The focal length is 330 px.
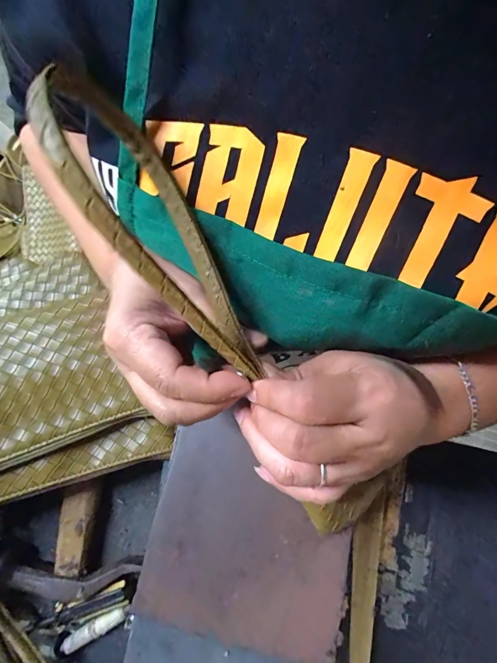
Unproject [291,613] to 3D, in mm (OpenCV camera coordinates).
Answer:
(28, 182, 214)

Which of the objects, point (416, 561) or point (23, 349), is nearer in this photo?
point (23, 349)

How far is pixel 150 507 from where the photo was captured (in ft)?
1.04

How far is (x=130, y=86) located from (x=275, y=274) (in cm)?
10.5

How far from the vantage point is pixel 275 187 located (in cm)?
15.9

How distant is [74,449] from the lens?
266 millimetres

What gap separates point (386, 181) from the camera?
0.470 feet

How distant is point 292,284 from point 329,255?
2.3cm

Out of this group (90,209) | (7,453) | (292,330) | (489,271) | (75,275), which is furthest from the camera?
(75,275)

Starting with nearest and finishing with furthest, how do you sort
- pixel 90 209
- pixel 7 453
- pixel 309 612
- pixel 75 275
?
pixel 90 209 → pixel 309 612 → pixel 7 453 → pixel 75 275

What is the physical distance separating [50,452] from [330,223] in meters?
0.26

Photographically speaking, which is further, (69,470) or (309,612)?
(69,470)

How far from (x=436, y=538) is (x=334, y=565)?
167mm

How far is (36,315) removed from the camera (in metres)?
0.26

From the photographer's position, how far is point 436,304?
148mm

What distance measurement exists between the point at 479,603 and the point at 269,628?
233mm

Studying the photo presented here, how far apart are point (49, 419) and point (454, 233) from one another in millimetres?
286

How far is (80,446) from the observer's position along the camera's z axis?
26.8 cm

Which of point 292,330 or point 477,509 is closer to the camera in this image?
point 292,330

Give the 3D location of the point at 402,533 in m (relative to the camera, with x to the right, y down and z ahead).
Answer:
(0.151, 0.198, 0.324)

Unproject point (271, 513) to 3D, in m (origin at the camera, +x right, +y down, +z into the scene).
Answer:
(0.016, 0.126, 0.229)

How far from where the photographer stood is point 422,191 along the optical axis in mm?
142

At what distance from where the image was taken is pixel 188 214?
6.44 inches
